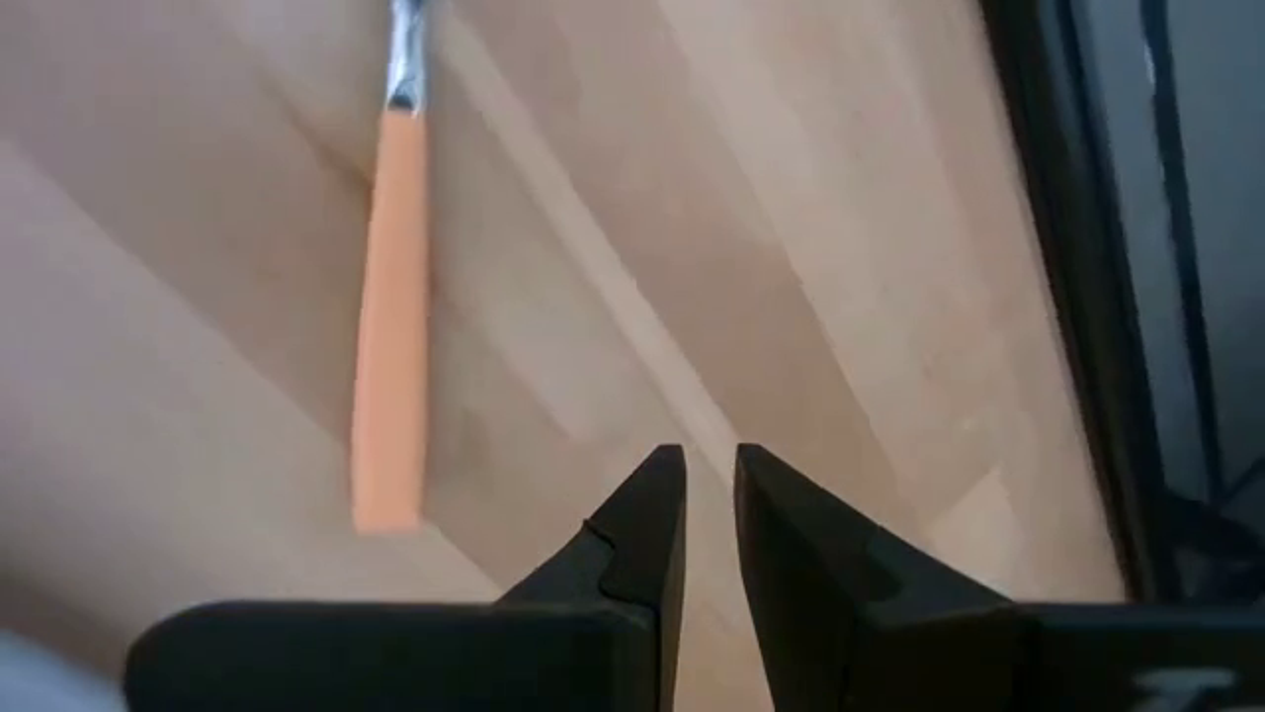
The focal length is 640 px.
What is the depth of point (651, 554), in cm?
6.8
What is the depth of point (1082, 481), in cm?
33.1
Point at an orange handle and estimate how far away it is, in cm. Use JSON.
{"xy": [388, 416], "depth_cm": 18.1}
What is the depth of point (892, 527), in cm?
28.8
